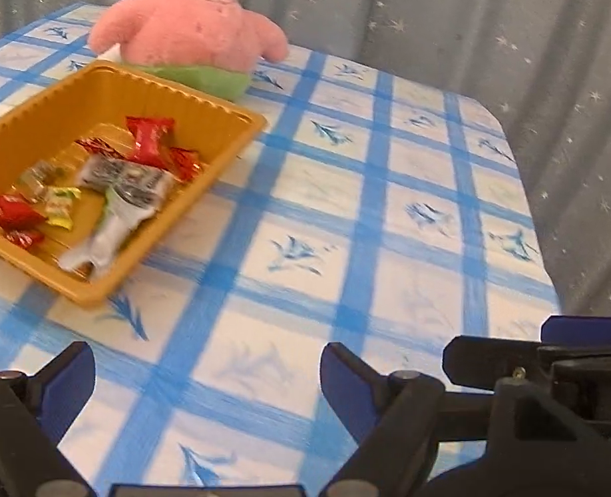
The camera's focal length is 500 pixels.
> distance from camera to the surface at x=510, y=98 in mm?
835
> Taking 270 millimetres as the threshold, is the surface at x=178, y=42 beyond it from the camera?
Yep.
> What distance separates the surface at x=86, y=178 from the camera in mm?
418
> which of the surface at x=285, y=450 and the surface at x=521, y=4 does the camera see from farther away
surface at x=521, y=4
